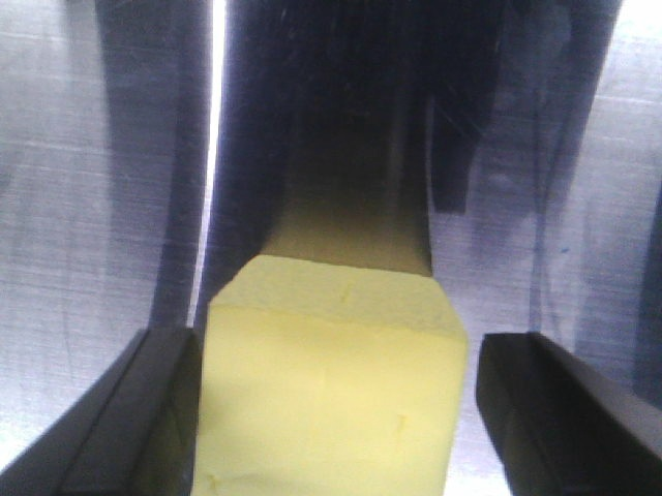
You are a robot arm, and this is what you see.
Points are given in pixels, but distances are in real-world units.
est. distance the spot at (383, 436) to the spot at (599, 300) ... 9.3cm
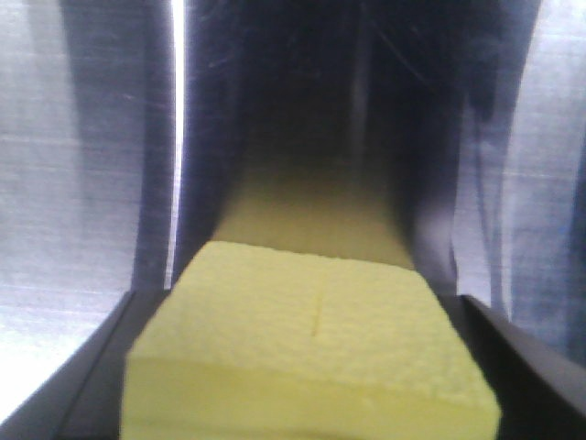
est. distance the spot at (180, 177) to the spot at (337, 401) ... 7.6cm
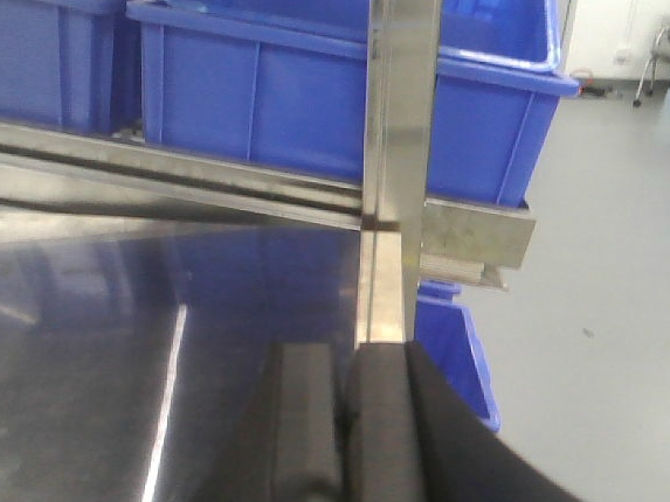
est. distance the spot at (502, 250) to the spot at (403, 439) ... 59.3cm
